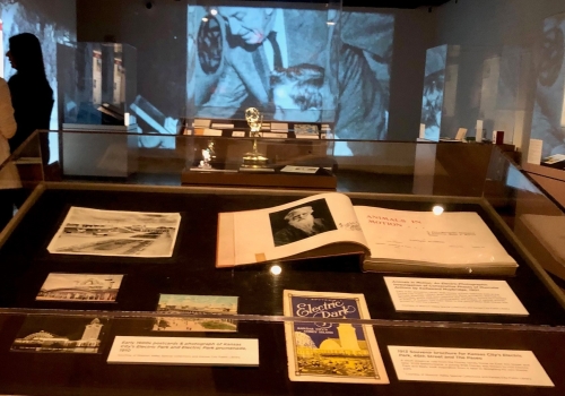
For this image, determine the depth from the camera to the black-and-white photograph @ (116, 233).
~1.62 m
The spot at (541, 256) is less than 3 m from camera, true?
Yes
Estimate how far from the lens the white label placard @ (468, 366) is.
~1.28 m
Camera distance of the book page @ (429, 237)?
~1.63 m
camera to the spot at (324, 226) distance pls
~1.58 m
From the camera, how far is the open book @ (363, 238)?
~1.55 m
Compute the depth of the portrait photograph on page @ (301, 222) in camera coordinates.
~1.62 m
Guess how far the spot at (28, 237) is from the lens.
~1.59 m
